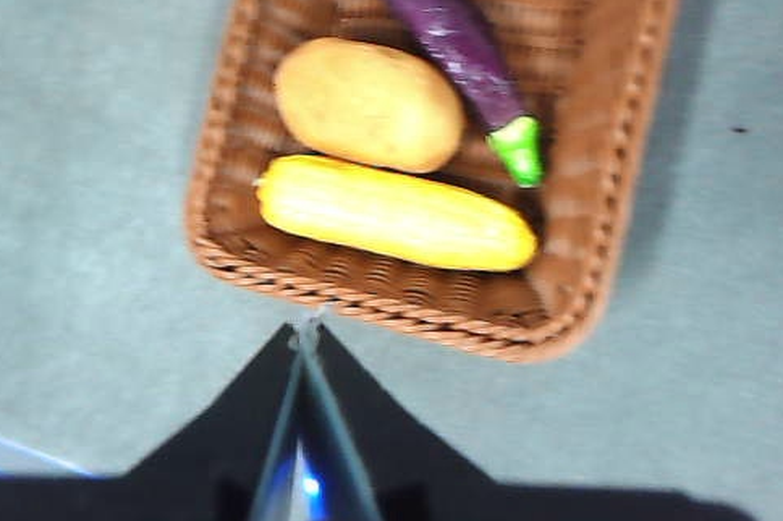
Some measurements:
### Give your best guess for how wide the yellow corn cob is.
Around 0.038 meters.

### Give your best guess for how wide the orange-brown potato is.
Around 0.053 meters.

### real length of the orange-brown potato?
Around 0.092 meters.

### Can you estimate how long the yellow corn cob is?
Around 0.134 meters.

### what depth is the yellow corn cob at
Around 0.332 meters.

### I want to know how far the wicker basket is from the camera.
Around 0.304 meters.

